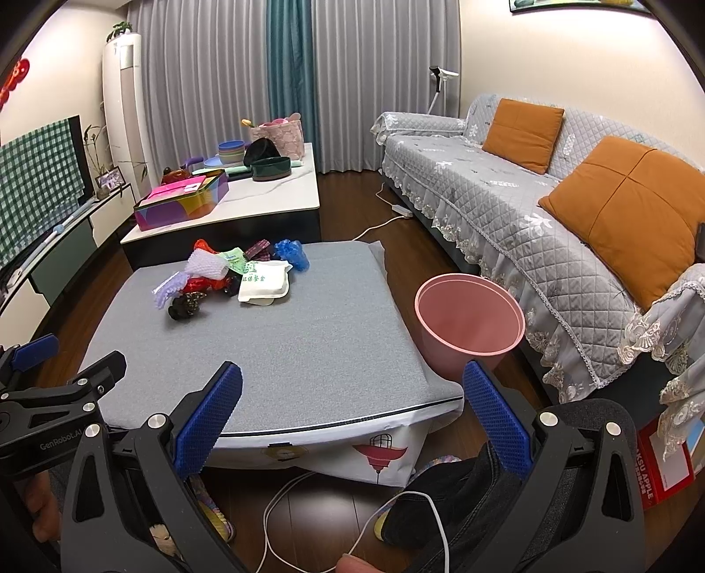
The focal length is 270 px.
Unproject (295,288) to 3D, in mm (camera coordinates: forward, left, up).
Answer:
(535, 115, 3)

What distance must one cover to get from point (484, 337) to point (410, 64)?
236.2 cm

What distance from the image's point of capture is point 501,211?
2.245ft

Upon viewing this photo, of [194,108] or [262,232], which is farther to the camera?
[194,108]

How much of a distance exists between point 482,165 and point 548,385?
0.933 metres

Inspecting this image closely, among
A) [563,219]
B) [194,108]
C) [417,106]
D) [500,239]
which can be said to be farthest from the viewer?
[417,106]

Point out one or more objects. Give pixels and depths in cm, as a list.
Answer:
- blue crumpled bag (291,252): 55.5 cm
- pink bin (469,320): 66.4 cm
- grey quilted sofa (529,186): 81.6 cm
- white low table (265,198): 68.0 cm
- white foam food box (265,282): 49.4 cm

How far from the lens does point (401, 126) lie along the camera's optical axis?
164.4 centimetres

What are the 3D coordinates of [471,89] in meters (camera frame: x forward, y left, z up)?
(1.676, -1.006, 1.702)

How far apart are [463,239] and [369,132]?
1723 mm

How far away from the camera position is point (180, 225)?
0.583 metres

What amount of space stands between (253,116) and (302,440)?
7.873 ft

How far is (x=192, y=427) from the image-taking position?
0.066m

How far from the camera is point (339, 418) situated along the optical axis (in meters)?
0.324

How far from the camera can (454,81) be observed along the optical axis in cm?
179.3

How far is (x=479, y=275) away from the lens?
0.904m

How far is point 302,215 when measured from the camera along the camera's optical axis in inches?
24.32

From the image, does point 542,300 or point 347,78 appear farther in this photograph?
point 347,78
